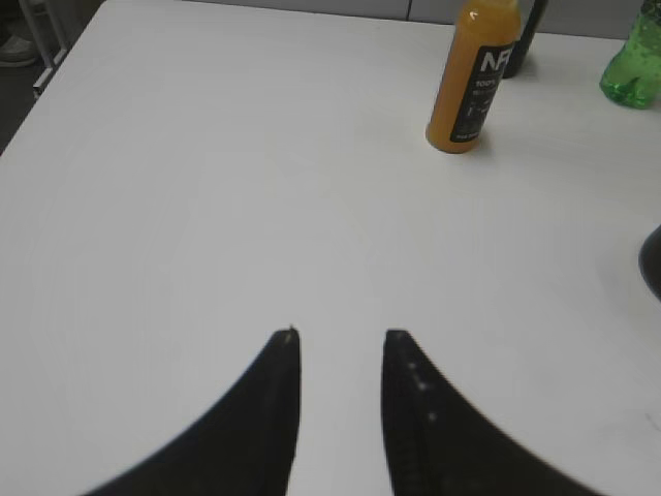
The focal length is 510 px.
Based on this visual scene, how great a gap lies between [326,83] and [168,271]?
0.915 ft

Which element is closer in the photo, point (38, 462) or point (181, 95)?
point (38, 462)

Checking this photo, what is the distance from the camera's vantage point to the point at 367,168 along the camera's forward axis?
1.534 ft

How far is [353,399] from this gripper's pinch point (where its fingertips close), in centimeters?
22.1

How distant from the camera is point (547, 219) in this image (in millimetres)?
432

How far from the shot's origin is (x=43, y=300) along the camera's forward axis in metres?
0.37

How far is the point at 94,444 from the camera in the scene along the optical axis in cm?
30.6

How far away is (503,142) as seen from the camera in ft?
1.63

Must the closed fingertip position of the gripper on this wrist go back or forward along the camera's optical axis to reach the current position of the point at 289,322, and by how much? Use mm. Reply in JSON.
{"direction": "forward", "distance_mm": 242}

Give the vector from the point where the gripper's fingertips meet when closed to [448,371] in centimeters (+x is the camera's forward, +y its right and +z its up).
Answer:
(22.2, 7.5, -6.0)

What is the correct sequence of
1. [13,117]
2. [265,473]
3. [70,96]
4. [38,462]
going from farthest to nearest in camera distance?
1. [13,117]
2. [70,96]
3. [38,462]
4. [265,473]

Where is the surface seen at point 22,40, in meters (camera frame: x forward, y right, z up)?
(1.882, -1.148, 0.711)

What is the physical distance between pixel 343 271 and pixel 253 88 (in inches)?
10.05

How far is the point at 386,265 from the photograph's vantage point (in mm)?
397

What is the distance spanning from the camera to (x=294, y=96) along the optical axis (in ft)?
1.76

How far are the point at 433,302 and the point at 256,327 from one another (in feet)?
0.43

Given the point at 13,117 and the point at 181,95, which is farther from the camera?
the point at 13,117

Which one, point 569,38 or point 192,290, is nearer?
point 192,290

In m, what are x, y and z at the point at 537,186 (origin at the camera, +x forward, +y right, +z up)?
(0.458, 0.183, 0.042)

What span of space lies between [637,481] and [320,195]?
0.30m

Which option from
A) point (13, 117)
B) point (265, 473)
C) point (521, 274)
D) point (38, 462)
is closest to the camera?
point (265, 473)

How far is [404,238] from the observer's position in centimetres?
41.5

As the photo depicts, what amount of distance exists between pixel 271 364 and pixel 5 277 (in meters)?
0.36

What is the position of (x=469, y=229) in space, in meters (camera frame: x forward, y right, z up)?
(0.423, 0.113, 0.003)

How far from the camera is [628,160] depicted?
0.48 metres

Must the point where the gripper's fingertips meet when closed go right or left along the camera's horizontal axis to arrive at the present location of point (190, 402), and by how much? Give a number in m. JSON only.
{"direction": "left", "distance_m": 0.093}

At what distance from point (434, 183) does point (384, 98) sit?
0.13m
